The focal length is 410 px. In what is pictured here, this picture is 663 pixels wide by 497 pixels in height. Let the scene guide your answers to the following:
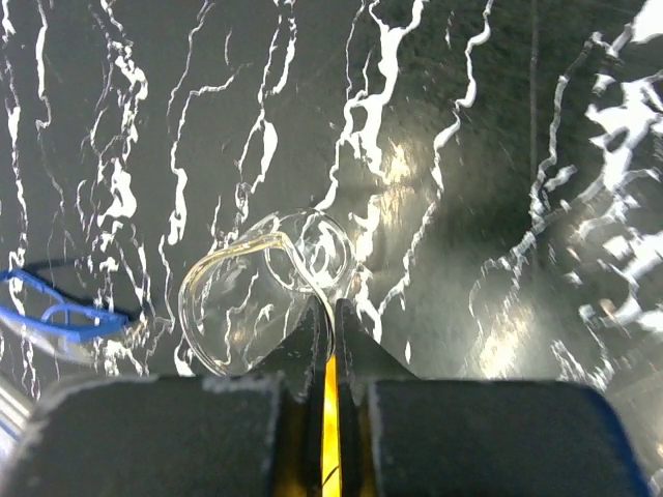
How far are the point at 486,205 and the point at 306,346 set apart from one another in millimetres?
118

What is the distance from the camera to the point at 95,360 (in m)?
0.36

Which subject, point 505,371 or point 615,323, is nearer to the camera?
point 615,323

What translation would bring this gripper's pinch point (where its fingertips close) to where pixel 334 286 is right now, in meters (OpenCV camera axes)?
(0.001, -0.001, 0.071)

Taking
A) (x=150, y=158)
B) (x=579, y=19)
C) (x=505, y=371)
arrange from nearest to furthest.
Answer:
(x=579, y=19), (x=505, y=371), (x=150, y=158)

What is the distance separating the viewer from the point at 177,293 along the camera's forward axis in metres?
0.28

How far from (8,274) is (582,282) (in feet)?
1.47

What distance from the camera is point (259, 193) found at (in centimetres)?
23.1

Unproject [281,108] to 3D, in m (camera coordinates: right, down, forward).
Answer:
(-0.028, -0.075, 0.210)

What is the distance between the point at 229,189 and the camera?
0.24 m

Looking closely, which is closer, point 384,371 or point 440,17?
point 384,371

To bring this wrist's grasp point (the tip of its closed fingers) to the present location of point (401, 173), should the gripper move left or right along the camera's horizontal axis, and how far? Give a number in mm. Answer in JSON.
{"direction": "right", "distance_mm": 33}

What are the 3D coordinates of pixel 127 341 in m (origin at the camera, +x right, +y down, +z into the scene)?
(-0.170, 0.072, 0.329)

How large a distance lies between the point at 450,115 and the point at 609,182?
2.69 inches

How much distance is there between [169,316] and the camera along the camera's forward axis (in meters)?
0.30

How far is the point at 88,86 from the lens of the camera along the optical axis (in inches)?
10.58

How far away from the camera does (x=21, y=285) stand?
1.249 ft

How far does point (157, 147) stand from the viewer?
0.840 feet

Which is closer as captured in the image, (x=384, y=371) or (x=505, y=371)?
(x=384, y=371)

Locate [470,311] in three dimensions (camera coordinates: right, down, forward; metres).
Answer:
(0.065, 0.028, 0.195)

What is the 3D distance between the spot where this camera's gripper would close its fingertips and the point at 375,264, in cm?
6.7

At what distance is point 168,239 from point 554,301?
234mm

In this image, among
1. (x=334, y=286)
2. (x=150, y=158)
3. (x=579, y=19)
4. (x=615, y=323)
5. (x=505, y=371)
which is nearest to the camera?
(x=579, y=19)

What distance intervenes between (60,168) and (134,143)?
8.9 centimetres

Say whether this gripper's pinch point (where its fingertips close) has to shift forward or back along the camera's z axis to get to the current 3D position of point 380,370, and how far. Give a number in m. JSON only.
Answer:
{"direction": "back", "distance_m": 0.067}

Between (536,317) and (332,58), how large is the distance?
15.3cm

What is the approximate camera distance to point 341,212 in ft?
0.69
